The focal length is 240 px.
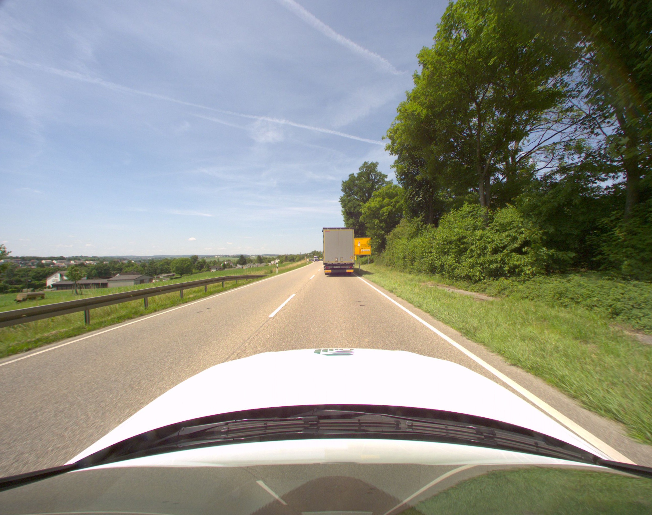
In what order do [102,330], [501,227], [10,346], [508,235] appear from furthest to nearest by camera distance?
1. [501,227]
2. [508,235]
3. [102,330]
4. [10,346]

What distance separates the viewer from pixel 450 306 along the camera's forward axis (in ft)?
23.5

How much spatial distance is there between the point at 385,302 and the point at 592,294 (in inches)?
205

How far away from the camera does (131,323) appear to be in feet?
21.7

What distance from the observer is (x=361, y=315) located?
6477 mm

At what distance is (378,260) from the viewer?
1395 inches

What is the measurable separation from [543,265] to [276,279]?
54.8 ft

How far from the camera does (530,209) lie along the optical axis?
932 cm

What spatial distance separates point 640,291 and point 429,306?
14.2 feet

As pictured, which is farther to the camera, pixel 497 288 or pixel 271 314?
pixel 497 288

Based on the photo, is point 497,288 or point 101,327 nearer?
point 101,327

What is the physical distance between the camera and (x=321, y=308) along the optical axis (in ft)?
24.1

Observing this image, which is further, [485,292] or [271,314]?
[485,292]

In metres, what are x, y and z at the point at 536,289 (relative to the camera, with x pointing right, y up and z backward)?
(6.27, -1.01, -7.41)

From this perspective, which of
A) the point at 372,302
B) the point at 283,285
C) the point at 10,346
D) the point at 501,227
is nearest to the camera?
the point at 10,346

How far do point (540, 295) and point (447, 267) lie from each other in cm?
519

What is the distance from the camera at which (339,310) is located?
7092mm

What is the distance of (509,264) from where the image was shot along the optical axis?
889cm

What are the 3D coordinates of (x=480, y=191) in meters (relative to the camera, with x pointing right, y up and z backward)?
(9.14, 3.86, -14.86)

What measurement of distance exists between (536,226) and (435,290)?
4050 mm

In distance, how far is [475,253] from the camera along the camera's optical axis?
34.1ft

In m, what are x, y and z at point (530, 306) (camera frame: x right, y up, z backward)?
(5.39, -1.35, -6.59)

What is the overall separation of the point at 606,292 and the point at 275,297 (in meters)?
9.88
